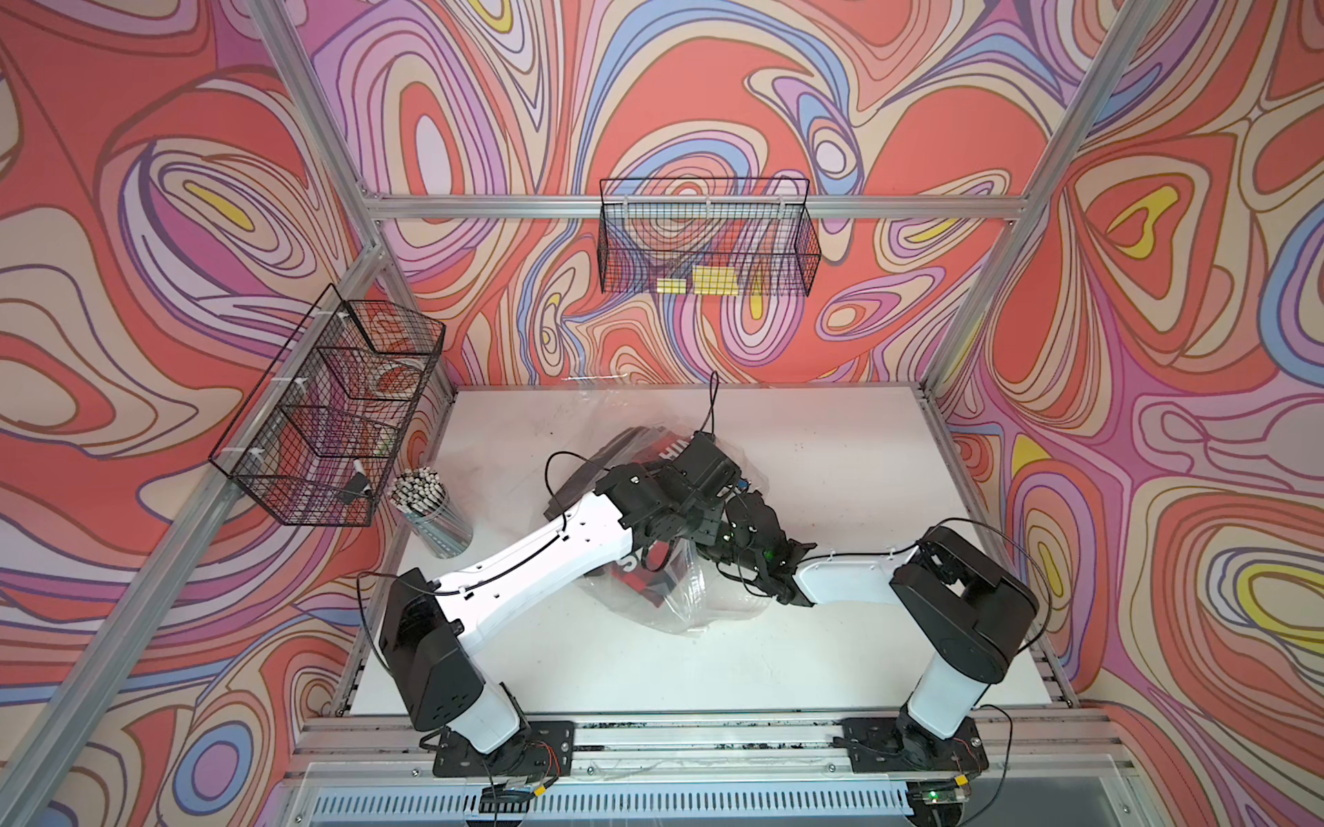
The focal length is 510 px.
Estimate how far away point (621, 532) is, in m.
0.49
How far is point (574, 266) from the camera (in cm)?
103.3
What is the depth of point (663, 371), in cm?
123.7
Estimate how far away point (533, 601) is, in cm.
46.3
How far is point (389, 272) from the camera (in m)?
0.98
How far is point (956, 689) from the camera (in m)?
0.55
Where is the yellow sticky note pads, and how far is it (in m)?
(704, 282), 0.847 m
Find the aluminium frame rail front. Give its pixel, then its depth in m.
(661, 771), 0.739 m
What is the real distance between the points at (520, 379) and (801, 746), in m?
0.97
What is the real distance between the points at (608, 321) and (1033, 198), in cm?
83.3
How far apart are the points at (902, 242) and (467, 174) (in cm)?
82.8
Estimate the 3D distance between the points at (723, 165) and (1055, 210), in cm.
58.1
